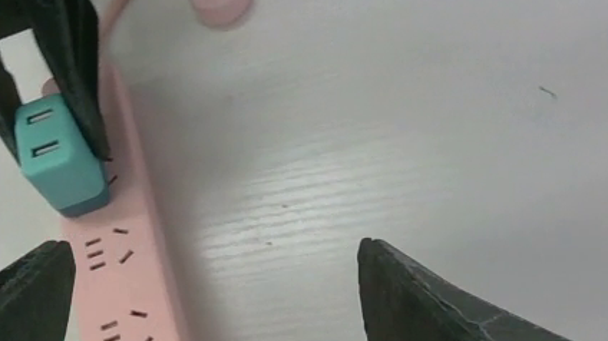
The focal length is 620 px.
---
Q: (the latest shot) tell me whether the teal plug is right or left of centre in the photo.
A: left
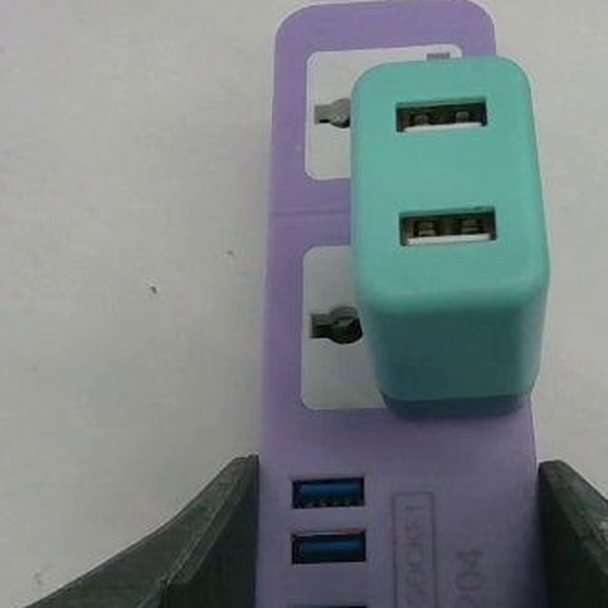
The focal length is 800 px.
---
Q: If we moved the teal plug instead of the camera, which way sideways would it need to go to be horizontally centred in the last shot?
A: left
